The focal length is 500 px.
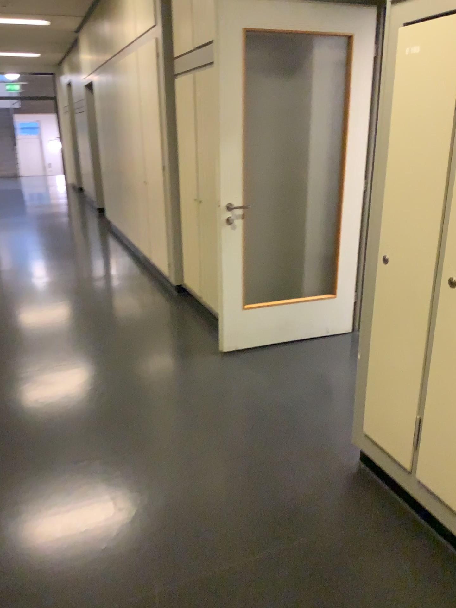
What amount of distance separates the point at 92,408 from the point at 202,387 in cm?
63

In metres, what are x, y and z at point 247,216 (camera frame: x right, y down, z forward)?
(0.14, -0.57, 3.53)

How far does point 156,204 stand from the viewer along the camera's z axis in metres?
4.57

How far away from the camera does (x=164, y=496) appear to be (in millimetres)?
2094

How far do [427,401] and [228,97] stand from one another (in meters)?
2.01

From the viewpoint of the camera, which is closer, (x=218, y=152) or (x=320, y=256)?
(x=218, y=152)

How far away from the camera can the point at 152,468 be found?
227 cm

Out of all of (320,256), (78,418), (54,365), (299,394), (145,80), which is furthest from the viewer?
(145,80)

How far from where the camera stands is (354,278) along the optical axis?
11.6ft

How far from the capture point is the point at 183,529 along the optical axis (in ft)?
6.31

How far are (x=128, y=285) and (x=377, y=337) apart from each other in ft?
11.0

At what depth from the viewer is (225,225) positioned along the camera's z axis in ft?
10.2

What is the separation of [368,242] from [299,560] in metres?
1.20

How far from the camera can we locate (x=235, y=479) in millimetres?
2184

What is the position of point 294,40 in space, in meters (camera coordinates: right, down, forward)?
(0.41, -1.58, 3.08)

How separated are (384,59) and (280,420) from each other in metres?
1.73

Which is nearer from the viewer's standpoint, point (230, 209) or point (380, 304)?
point (380, 304)

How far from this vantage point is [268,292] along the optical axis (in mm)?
3740

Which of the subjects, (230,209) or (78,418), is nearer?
(78,418)

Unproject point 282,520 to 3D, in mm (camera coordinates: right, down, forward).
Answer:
(216, 867, 1958)

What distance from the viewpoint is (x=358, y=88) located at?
315 centimetres

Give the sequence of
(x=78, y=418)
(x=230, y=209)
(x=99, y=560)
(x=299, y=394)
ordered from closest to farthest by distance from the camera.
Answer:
(x=99, y=560) → (x=78, y=418) → (x=299, y=394) → (x=230, y=209)

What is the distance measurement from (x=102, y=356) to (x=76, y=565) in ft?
5.78
